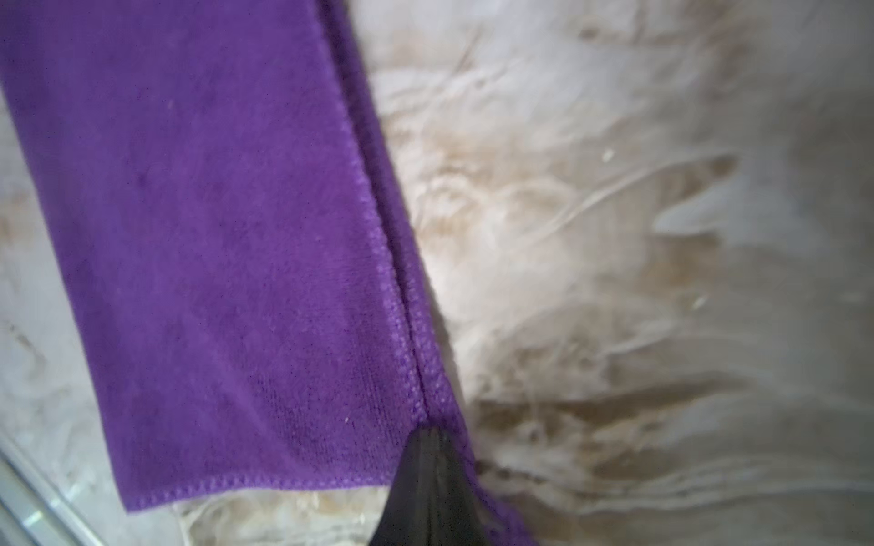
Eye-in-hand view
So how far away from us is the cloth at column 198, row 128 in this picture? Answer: About 0.100m.
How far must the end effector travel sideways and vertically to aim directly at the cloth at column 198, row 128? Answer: Jog 0.077m left and 0.082m up.
